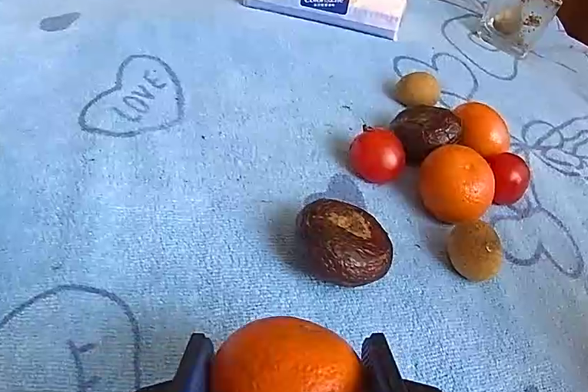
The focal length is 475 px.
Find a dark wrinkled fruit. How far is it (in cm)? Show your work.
Position in the image: (345, 243)
Endpoints: (332, 199), (358, 286)
Apparent size = √((358 - 332)² + (286 - 199)²) = 91 px
Physical size ≈ 3.7 cm
Distance from the camera = focal length · physical size / apparent size = 475 · 3.7 / 91 = 19.3 cm
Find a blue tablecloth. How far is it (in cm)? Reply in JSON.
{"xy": [151, 203], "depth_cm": 20.3}
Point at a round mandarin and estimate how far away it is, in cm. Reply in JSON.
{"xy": [287, 385], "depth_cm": 10.2}
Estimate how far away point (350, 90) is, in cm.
29.3
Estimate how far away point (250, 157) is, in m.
0.234
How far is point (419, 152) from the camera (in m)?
0.240
